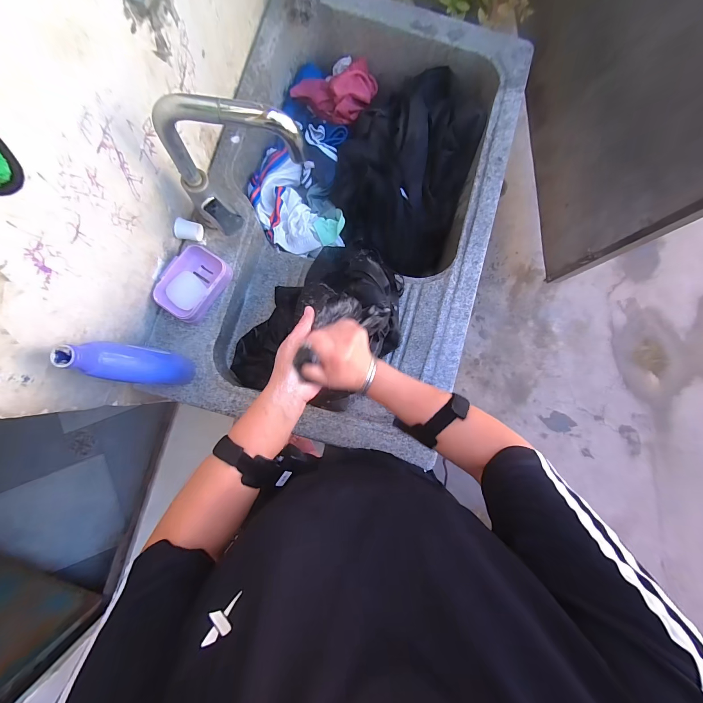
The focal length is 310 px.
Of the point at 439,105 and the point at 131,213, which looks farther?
the point at 439,105

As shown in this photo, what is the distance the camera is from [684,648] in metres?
0.17

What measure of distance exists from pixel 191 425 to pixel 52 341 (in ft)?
2.96

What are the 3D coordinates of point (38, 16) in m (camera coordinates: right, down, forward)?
(-0.283, -0.303, 0.279)

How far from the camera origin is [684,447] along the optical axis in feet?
4.46

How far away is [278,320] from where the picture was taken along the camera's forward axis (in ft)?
2.04

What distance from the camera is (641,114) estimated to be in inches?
35.87

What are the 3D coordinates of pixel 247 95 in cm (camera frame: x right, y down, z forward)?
(-20.2, -49.5, 59.6)

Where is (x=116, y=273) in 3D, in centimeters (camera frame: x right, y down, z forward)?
(-34.2, -11.3, 44.8)

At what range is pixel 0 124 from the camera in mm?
272

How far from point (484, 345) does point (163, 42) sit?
52.80 inches

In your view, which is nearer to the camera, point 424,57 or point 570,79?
point 424,57

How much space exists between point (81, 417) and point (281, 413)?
133.9cm

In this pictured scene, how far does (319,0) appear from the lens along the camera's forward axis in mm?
611

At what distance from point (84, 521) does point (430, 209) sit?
1.66 m

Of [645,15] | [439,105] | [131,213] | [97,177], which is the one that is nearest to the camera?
[97,177]

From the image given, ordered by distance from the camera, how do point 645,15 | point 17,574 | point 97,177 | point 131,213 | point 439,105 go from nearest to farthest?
1. point 97,177
2. point 131,213
3. point 439,105
4. point 645,15
5. point 17,574

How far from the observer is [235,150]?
1.929 ft

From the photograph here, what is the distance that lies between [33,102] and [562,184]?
5.068 ft

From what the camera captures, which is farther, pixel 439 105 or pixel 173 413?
pixel 173 413

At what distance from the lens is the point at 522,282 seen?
4.708 ft

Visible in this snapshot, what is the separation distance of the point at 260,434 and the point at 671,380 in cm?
181.9

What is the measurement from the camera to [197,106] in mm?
332
